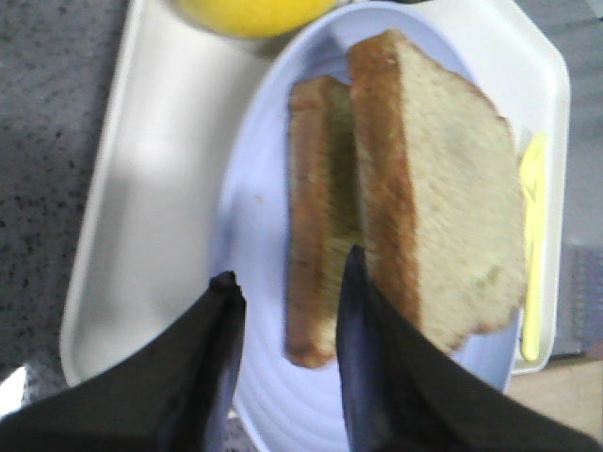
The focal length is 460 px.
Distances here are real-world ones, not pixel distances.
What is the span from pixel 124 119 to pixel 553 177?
0.369 m

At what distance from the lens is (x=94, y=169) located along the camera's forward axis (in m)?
0.156

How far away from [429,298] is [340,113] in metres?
0.080

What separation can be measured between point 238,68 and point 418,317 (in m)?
0.122

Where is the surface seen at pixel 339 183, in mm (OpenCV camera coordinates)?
(15, -9, 184)

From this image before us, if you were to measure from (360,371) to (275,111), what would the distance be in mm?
120

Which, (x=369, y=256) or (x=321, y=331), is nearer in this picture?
(x=369, y=256)

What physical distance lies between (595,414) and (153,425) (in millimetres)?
515

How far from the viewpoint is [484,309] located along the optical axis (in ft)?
0.616

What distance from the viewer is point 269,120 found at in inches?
7.42

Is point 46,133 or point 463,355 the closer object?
point 46,133

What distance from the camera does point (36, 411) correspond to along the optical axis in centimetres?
5.9

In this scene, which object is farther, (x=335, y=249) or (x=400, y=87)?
(x=335, y=249)

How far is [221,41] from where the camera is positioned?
18.9 cm

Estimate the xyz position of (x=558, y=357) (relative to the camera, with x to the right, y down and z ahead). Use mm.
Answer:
(228, 136, 415)

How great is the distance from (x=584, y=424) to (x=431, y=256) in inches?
15.05

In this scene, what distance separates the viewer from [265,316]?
0.186 metres

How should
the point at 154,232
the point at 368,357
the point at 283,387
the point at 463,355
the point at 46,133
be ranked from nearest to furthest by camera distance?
the point at 368,357 → the point at 46,133 → the point at 154,232 → the point at 283,387 → the point at 463,355

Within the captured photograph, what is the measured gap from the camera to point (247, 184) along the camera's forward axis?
0.600 ft

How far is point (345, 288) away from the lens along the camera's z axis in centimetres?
12.9

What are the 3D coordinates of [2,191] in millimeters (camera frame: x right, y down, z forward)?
(-90, -4, 139)

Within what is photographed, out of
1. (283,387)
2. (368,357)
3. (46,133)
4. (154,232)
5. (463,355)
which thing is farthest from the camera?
(463,355)

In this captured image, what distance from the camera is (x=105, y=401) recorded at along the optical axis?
2.44 inches
